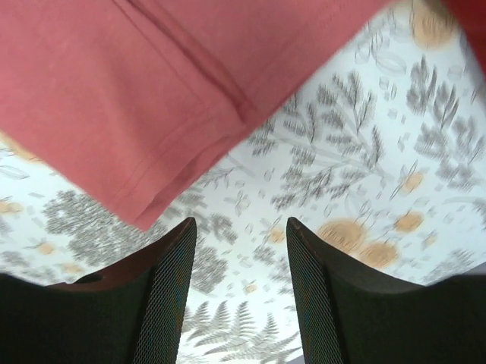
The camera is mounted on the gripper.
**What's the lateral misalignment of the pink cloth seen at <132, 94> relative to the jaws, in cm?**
6.8 centimeters to the left, approximately.

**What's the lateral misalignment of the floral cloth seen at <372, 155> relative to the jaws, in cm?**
9.1 centimeters to the right, approximately.

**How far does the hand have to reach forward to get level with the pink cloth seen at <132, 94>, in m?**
Looks like 0.081 meters.

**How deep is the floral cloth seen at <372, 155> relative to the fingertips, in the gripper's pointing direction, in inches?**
Close to 2.7 inches.

